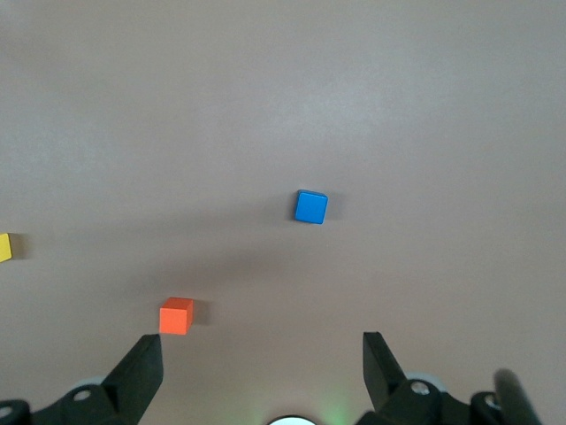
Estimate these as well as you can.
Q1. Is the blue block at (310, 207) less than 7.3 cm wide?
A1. yep

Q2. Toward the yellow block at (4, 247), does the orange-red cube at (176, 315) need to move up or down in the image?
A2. up

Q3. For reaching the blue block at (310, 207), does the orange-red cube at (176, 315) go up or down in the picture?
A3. up

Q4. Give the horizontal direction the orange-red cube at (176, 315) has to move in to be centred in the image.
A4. right

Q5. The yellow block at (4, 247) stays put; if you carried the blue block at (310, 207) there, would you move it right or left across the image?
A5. left

